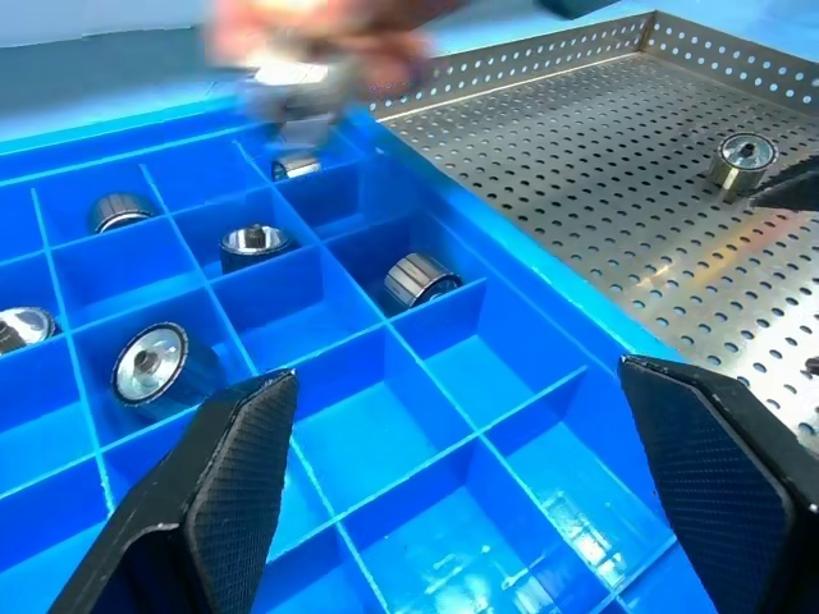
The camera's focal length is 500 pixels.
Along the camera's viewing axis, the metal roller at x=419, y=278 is 213 mm out.
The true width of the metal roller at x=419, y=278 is 27 mm.
